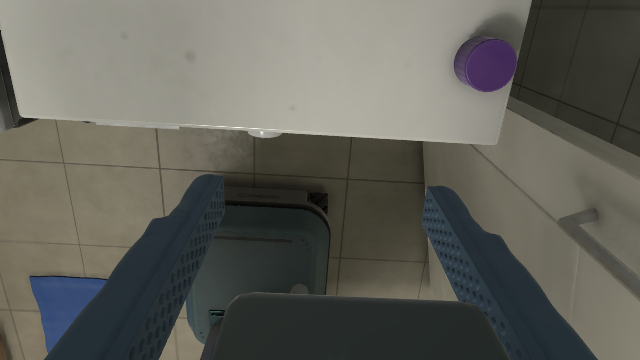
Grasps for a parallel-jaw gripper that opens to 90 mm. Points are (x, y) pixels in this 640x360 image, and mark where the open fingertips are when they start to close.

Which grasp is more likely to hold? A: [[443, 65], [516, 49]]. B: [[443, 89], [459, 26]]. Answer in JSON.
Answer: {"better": "A", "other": "slips"}

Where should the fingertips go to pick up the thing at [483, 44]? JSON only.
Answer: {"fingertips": [[465, 94], [496, 28]]}

